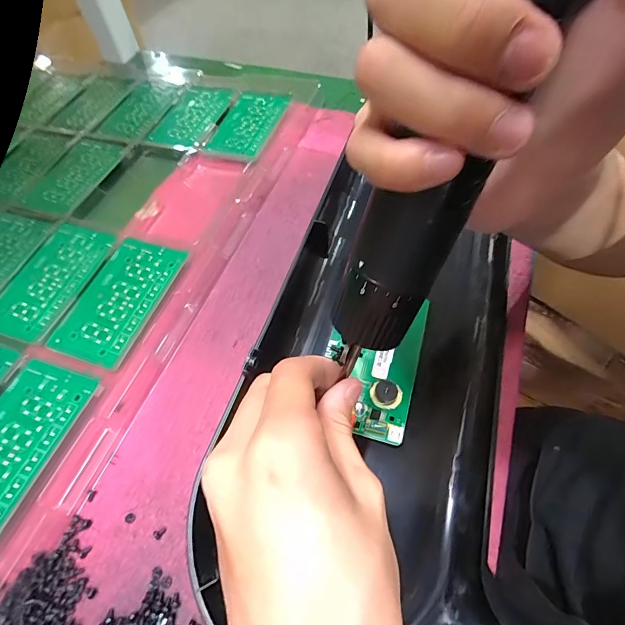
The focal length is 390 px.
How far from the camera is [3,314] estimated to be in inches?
11.67

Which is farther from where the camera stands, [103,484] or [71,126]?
[71,126]

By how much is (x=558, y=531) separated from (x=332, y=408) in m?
0.316

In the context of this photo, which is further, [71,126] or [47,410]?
[71,126]

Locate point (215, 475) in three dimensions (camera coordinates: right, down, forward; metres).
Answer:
(-0.033, 0.055, 0.131)

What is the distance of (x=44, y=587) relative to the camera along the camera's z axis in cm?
20.2

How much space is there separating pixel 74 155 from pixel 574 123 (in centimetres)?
44.7

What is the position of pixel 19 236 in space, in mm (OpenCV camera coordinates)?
(-260, -68, 344)

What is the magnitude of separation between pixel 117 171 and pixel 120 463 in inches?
11.56

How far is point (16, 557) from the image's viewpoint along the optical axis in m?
0.210

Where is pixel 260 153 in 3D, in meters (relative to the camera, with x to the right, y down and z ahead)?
(-0.052, -0.158, 0.386)

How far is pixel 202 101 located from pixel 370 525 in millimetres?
462

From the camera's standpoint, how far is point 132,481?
0.761ft

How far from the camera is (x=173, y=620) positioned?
0.636 ft

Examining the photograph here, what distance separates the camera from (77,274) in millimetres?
314

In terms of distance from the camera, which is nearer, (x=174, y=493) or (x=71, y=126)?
(x=174, y=493)

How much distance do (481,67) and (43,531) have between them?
0.290 metres

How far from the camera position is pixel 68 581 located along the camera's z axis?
204 mm

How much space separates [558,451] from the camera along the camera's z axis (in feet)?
1.315

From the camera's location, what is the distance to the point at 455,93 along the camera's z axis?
97mm

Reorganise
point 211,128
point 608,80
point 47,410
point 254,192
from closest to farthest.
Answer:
point 608,80, point 47,410, point 254,192, point 211,128

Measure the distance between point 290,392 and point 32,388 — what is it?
0.210m

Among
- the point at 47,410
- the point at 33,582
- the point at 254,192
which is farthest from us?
the point at 254,192
